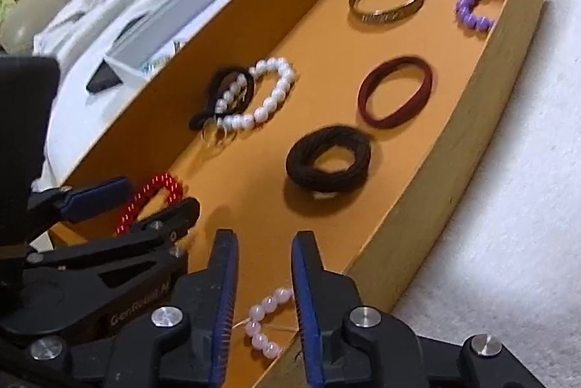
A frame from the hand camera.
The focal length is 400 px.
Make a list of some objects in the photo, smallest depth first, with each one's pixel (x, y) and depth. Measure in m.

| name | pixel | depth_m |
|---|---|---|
| white bead bracelet | [270, 350] | 0.168 |
| dark red bangle | [419, 100] | 0.214 |
| black hair tie | [301, 169] | 0.215 |
| white bead bracelet | [230, 123] | 0.278 |
| black hair tie | [224, 76] | 0.302 |

